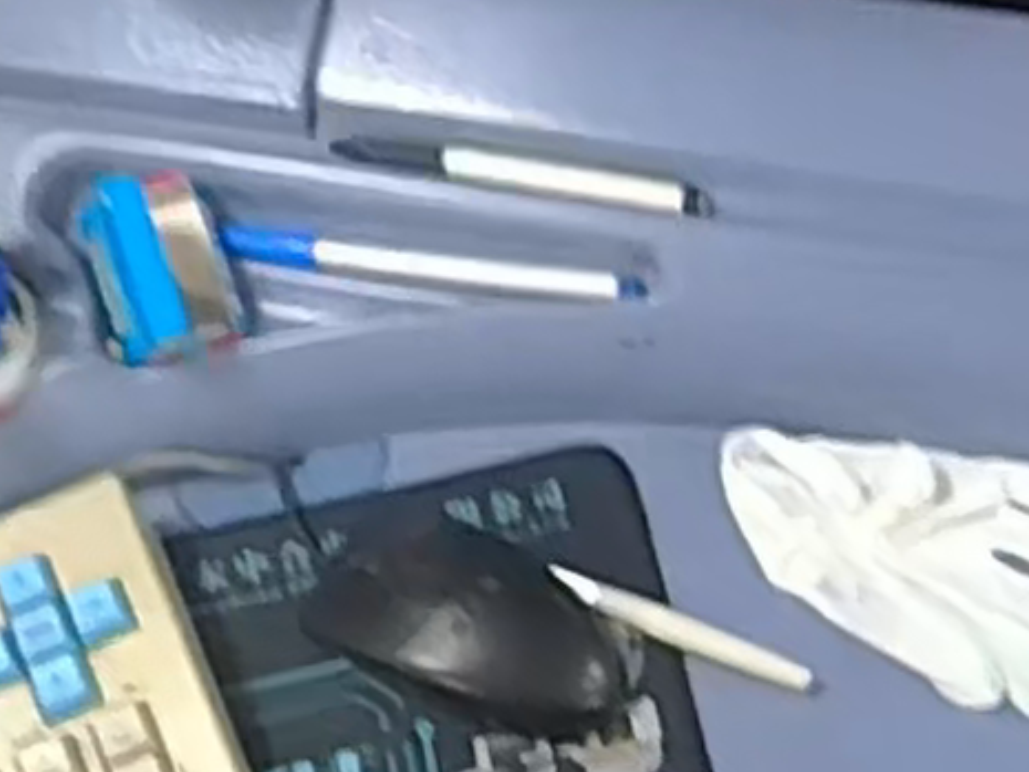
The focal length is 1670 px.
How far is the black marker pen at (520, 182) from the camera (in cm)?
56.9
